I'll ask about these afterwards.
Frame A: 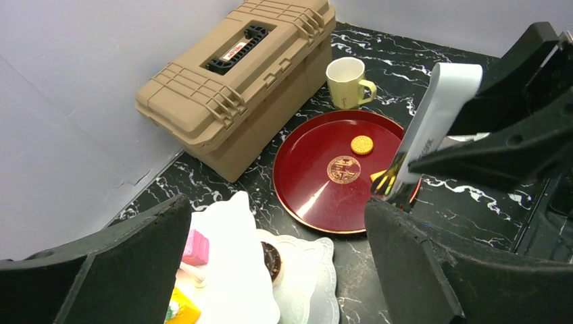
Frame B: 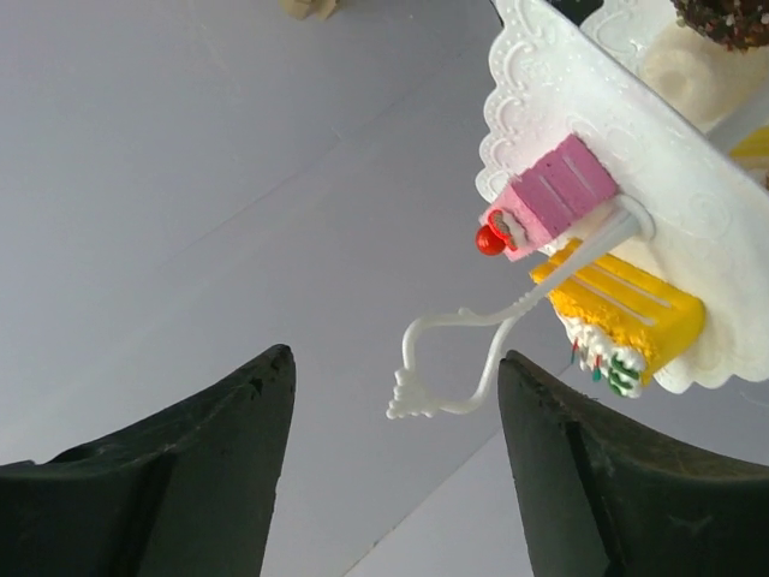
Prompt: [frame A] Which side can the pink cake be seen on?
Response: left

